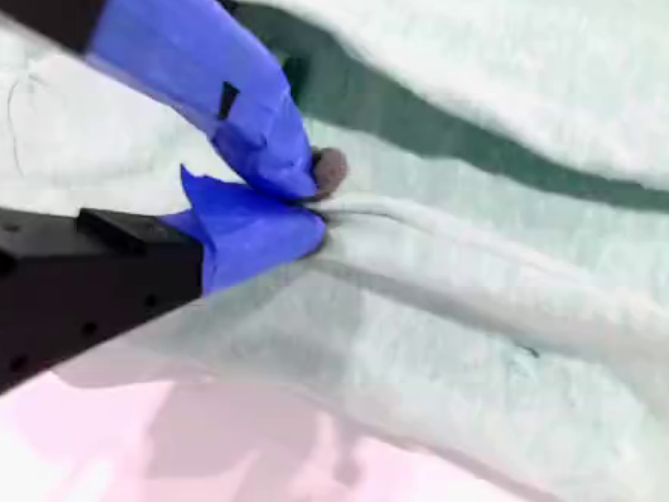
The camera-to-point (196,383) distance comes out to 20 cm.
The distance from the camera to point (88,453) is 21 cm.
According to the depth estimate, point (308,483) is 17 cm from the camera.
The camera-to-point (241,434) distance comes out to 19 cm.
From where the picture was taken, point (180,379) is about 20 cm away.
